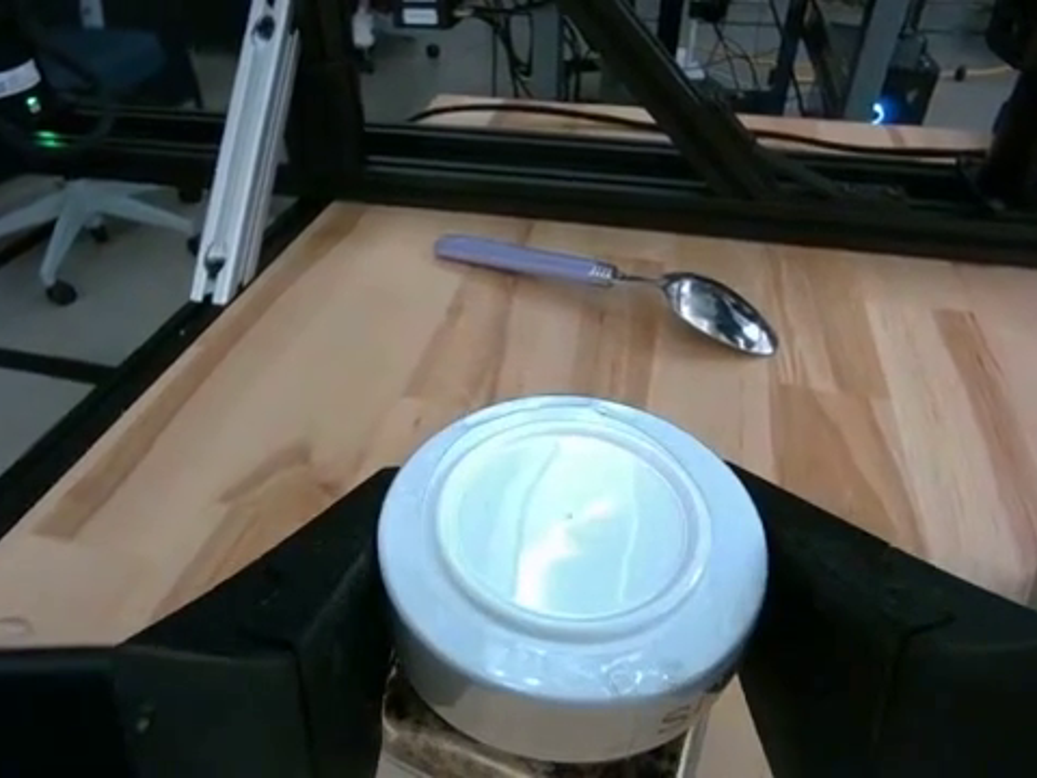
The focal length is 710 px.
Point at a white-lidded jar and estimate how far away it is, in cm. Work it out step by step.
Position in the image: (573, 547)
Opposite edges: (385, 579), (765, 579)
Apparent span = 765 - 385 = 380 px
Actual span ≈ 4.1 cm
Distance = focal length × actual span / apparent span = 710 × 4.1 / 380 = 7.7 cm
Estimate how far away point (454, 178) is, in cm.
37.4
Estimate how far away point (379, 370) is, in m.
0.275
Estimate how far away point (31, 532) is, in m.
0.216
